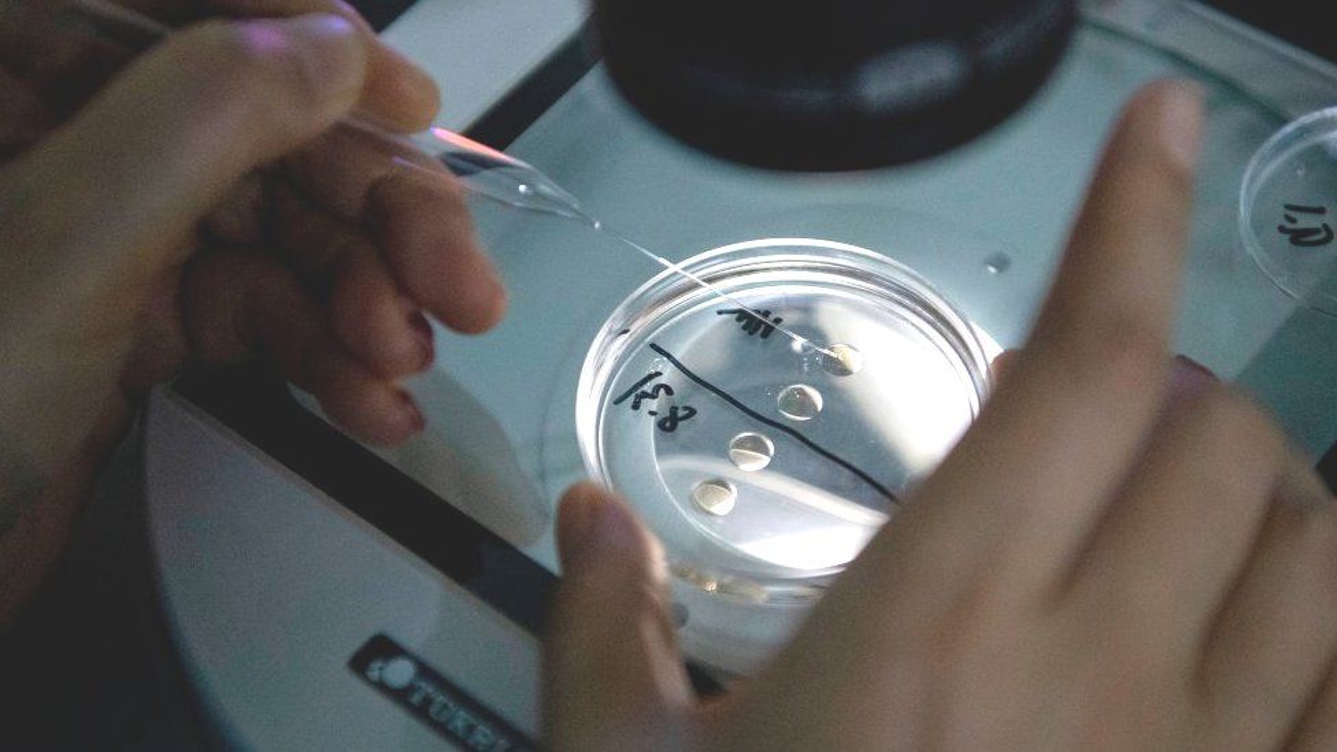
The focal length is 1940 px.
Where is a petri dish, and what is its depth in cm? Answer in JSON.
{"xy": [777, 411], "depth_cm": 28.1}
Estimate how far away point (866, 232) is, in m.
0.289
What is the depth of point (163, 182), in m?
0.233
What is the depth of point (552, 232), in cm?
28.8
